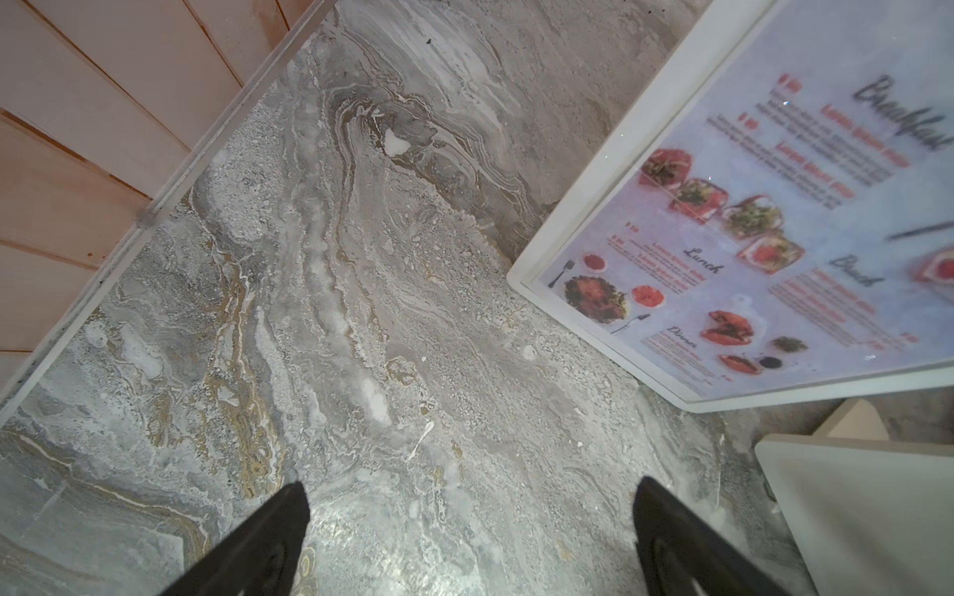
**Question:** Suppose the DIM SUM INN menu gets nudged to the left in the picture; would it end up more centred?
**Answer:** Yes.

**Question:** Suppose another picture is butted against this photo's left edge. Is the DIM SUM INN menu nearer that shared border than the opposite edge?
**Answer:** No.

